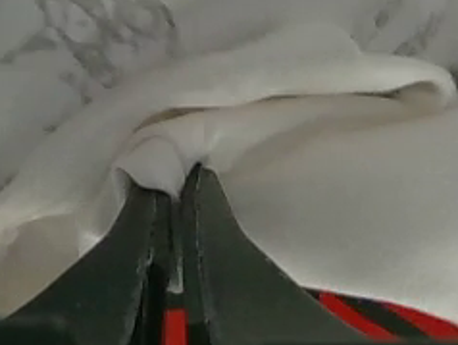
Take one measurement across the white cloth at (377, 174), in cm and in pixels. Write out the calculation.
Real size ≈ 5.8 cm
Edges: (329, 26), (421, 308)
Apparent size = √((421 - 329)² + (308 - 26)²) = 297 px
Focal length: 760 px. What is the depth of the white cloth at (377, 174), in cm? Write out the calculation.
Distance from the camera = focal length · real size / apparent size = 760 · 5.8 / 297 = 14.8 cm
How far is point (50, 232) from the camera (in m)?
0.151
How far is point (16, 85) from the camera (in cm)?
13.4
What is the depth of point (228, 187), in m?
0.149
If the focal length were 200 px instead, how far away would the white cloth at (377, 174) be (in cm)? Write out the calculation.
Distance from the camera = focal length · real size / apparent size = 200 · 5.8 / 297 = 3.9 cm
